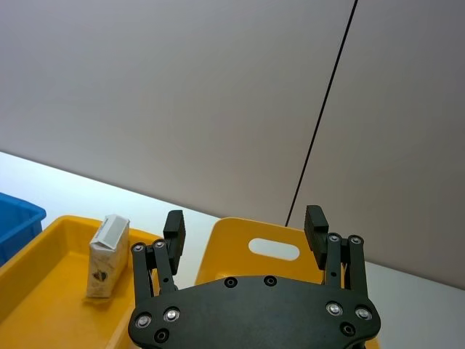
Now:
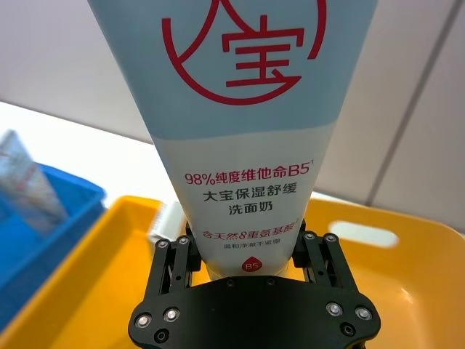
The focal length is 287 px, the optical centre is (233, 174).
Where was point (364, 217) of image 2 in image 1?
[275, 234]
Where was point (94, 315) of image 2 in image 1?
[19, 330]
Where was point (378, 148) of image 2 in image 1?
[288, 186]
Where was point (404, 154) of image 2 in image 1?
[307, 191]
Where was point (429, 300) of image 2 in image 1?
hidden
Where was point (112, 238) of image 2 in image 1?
[48, 255]
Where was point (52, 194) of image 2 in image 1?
out of view
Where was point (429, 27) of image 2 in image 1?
[314, 99]
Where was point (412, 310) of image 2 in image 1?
hidden
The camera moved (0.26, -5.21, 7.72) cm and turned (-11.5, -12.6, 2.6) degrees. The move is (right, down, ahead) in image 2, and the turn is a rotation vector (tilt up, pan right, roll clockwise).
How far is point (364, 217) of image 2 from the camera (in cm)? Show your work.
Same point in image 1: (275, 234)
Lens distortion: small
Corrected for the turn = (275, 234) rotated by (11.5, 12.6, -2.6) degrees = (343, 174)
Disparity in y = 174 − 217 = -43 px
Pixels from centre = 174 − 174 = 0 px
Depth = (focal length × move down − pixels from centre × move ahead) ÷ disparity = (287 × (-5.21) − 0 × 7.72) ÷ (-43) = (-1495.27 − 0) ÷ (-43) = -1495.27 ÷ (-43) = 34.8 cm
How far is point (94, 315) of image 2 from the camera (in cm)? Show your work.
Same point in image 1: (19, 330)
Lens distortion: small
Corrected for the turn = (19, 330) rotated by (11.5, 12.6, -2.6) degrees = (121, 255)
Disparity in y = 255 − 315 = -60 px
Pixels from centre = 255 − 174 = 81 px
Depth = (focal length × move down − pixels from centre × move ahead) ÷ disparity = (287 × (-5.21) − 81 × 7.72) ÷ (-60) = (-1495.27 − 625.32) ÷ (-60) = -2120.59 ÷ (-60) = 35.3 cm
